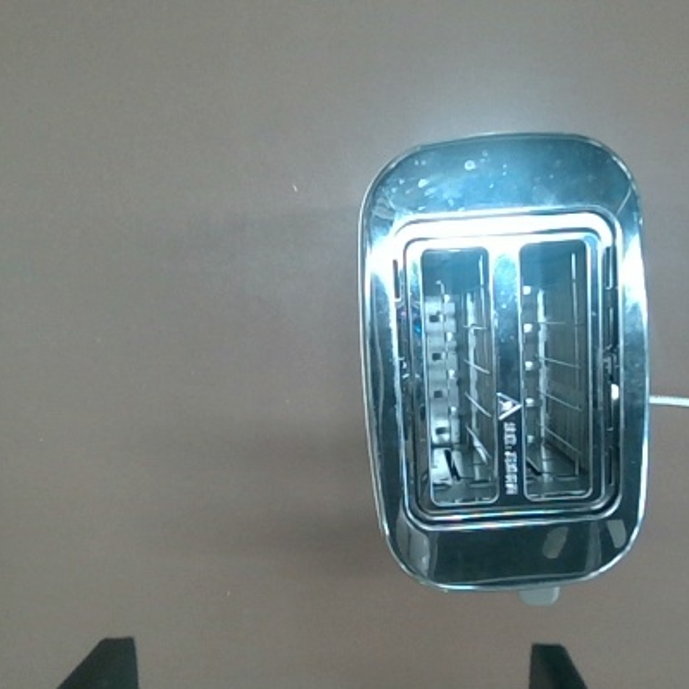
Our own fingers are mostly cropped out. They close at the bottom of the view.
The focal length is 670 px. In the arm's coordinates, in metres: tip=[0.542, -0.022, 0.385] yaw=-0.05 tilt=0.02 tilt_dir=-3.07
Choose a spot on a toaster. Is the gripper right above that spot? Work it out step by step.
Toaster: at (502, 362)
Where the gripper would land: (369, 477)
Error right in the image ~ 0.074 m
Error up in the image ~ 0.064 m
Image right, in the arm's axes = (cos(yaw), sin(yaw)) = (cos(-0.05), sin(-0.05)) = (0.999, -0.050)
Image up, in the arm's axes = (-sin(yaw), cos(yaw)) = (0.050, 0.999)
Move = error right * image right + error up * image up = 0.074 * (0.999, -0.050) + 0.064 * (0.050, 0.999) = (0.077, 0.060) m
Target = tip + move = (0.542, -0.022) + (0.077, 0.060) = (0.619, 0.038) m
Length of the move = sqrt(0.077**2 + 0.060**2) = 0.098 m
Lined up (within 0.02 m)? 0.098 >= 0.02, so no
